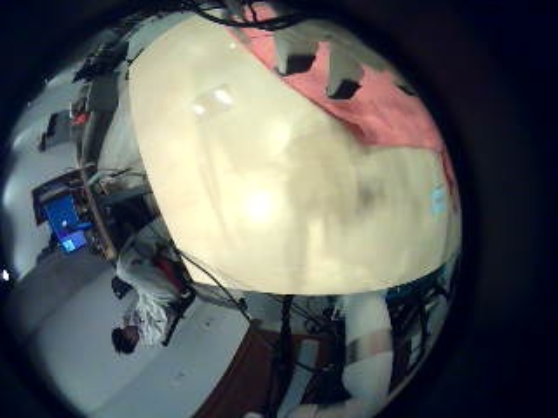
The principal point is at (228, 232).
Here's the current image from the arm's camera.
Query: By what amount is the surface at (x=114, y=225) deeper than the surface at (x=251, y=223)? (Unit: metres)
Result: by 1.093 m
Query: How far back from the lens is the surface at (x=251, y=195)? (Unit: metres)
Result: I'd say 0.183 m.
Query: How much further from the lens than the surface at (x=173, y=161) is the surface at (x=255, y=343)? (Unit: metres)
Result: It's 0.876 m deeper.
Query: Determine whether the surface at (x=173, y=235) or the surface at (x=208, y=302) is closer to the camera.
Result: The surface at (x=173, y=235) is the nearer one.
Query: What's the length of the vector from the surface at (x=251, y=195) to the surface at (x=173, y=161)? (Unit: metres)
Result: 0.166 m
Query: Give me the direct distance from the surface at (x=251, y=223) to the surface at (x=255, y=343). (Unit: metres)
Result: Looks like 1.525 m.
